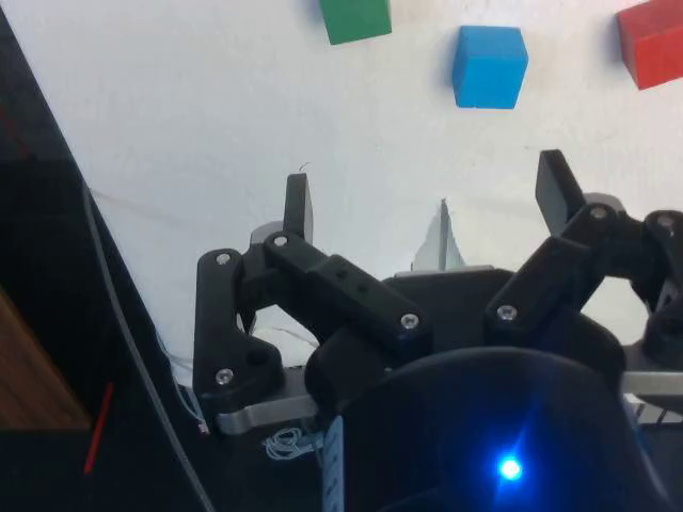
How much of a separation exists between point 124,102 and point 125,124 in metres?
0.024

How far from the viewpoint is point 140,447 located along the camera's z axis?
1.191m

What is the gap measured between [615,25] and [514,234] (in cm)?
24.9

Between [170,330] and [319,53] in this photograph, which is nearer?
[319,53]

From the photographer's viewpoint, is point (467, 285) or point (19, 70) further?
point (19, 70)

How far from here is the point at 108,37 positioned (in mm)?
571

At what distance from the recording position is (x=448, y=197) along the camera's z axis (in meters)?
0.696

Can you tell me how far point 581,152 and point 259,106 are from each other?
31.9 cm

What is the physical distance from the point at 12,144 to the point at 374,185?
3.442ft

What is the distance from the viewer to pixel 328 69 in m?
0.587

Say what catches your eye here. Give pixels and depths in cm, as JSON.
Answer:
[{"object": "blue cube", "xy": [490, 65], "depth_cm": 52.6}]

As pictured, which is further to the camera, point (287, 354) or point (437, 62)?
point (287, 354)

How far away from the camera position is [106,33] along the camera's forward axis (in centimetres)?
56.8

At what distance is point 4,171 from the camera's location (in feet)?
4.384

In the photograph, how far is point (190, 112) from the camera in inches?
24.60

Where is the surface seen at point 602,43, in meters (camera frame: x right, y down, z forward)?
(0.223, -0.194, 0.565)

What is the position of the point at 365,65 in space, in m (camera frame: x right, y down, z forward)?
(0.020, -0.181, 0.584)

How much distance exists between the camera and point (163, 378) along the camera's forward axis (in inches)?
43.53
